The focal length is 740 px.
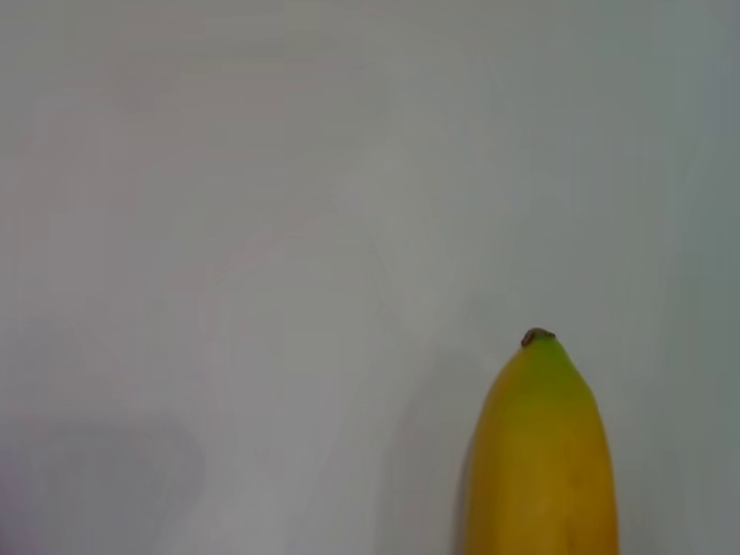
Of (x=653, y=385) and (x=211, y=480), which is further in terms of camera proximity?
(x=653, y=385)

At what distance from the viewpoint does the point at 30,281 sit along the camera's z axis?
0.248 m

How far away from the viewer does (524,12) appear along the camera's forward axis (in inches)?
13.34

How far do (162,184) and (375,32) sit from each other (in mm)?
117

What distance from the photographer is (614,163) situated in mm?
295

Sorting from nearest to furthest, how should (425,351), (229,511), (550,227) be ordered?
(229,511), (425,351), (550,227)

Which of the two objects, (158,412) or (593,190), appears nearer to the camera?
(158,412)

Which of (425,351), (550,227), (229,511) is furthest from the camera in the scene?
(550,227)

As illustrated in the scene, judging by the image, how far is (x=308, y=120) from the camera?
292 millimetres

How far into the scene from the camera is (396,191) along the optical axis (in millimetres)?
279

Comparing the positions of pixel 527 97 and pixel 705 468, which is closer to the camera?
pixel 705 468

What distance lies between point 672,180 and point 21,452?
249 millimetres

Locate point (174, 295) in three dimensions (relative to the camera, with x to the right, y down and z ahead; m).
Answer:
(-0.066, 0.006, 0.250)

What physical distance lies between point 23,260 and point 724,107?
0.282 m

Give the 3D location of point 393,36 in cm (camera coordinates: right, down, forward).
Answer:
(1.0, -10.4, 32.0)

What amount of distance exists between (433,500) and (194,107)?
17.3 centimetres

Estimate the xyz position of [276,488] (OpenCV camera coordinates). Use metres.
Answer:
(-0.028, 0.063, 0.222)

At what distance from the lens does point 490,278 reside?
0.866 ft

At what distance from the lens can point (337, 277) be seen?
0.259 m

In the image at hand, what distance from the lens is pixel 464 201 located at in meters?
0.280

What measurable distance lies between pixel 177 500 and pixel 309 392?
50 millimetres

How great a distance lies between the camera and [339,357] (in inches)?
9.62

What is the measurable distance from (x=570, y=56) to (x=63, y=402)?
245 mm
